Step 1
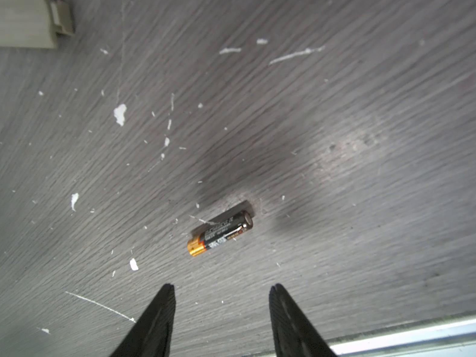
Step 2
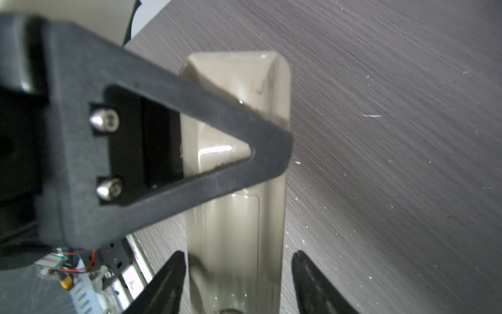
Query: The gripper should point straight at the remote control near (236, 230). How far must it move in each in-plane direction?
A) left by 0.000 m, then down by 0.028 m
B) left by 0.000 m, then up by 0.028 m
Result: B) left by 0.000 m, then up by 0.028 m
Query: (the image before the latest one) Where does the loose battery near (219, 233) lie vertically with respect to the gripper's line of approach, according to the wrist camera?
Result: up by 0.006 m
